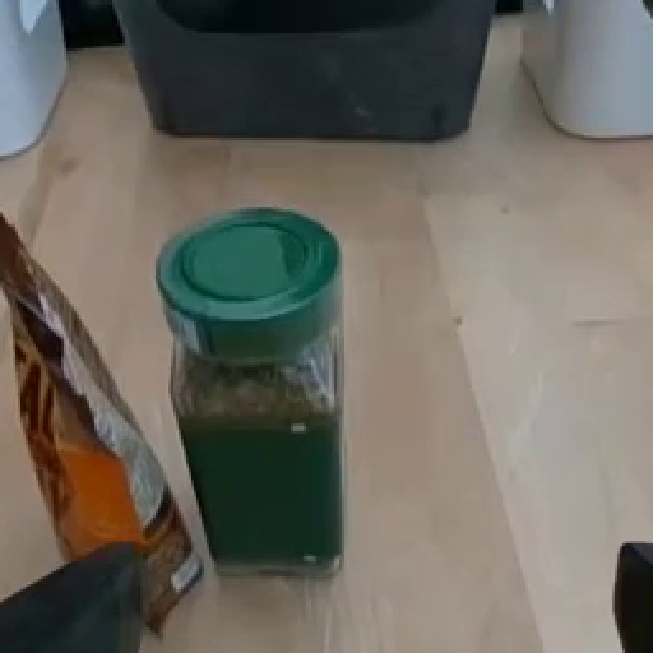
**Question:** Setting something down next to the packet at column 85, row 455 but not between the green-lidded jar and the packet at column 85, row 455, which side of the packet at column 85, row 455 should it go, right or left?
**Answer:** left

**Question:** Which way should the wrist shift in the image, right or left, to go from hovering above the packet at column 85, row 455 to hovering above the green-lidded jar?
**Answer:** right

